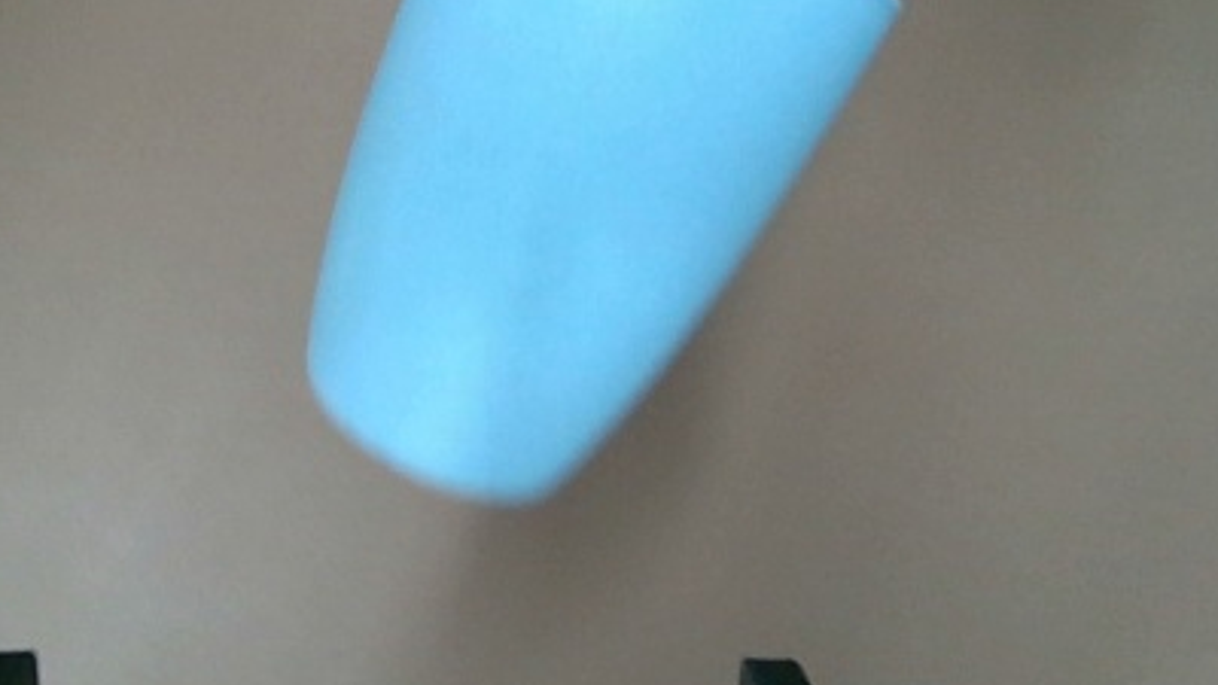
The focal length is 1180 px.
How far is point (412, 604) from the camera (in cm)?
55.5
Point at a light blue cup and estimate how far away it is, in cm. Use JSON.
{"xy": [619, 65], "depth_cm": 22.1}
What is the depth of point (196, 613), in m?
0.541
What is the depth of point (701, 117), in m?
0.224
